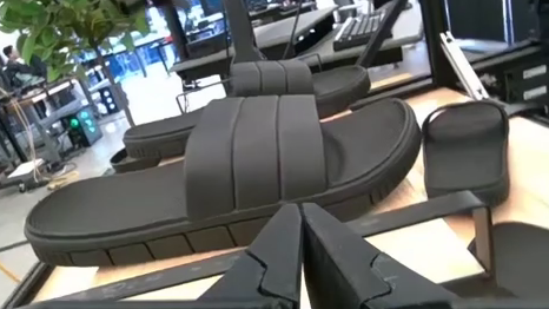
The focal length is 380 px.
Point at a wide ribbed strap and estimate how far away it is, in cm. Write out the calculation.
Position in the image: (253, 155)
Edge pixels: (185, 164), (321, 137)
Size in pixels = sqrt((321 - 185)^2 + (164 - 137)^2) = 139 px
Physical size: about 7.2 cm
Depth = focal length * physical size / size in pixels = 380 * 7.2 / 139 = 19.7 cm
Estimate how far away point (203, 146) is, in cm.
19.9
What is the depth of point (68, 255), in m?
0.227
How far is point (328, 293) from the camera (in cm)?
7.7
